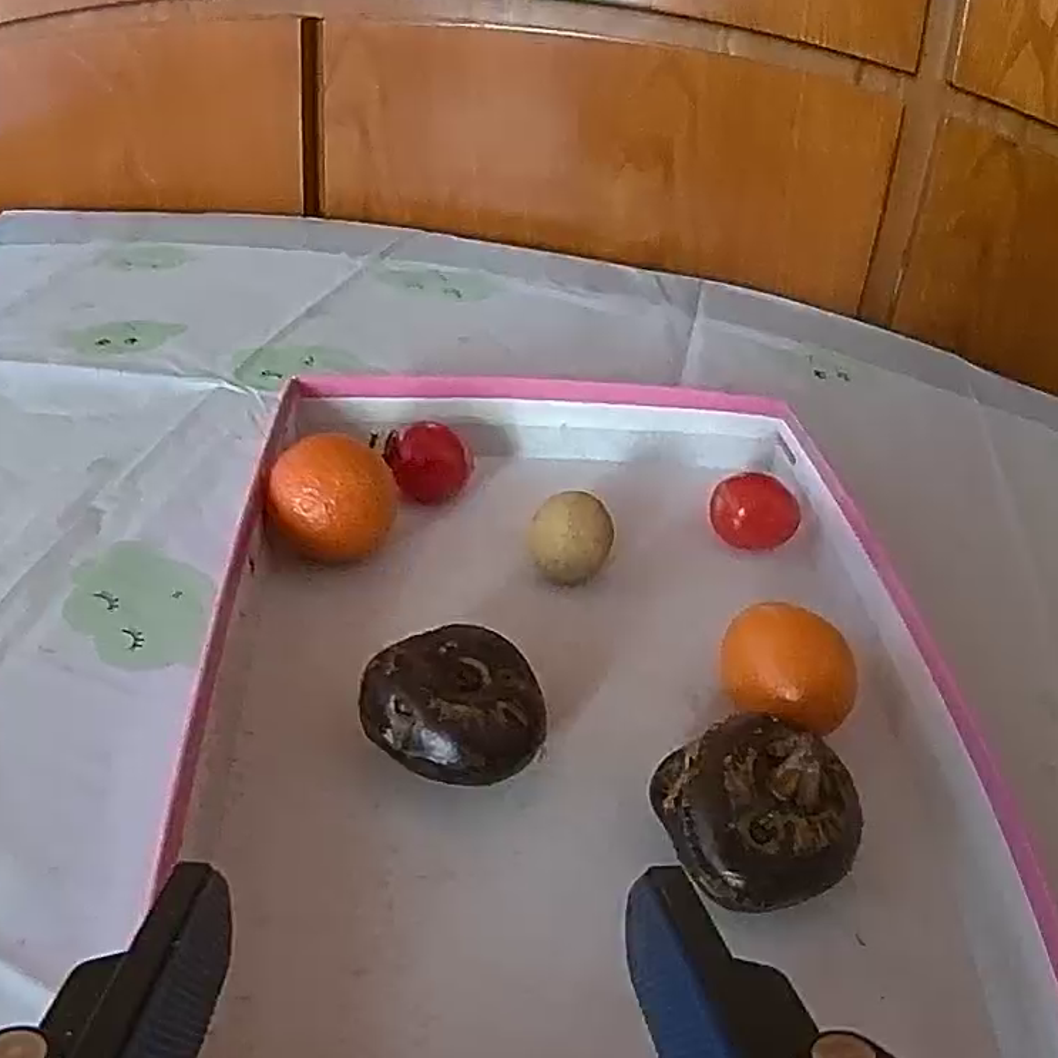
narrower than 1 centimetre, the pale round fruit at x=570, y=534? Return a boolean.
False
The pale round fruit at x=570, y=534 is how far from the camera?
250 millimetres.
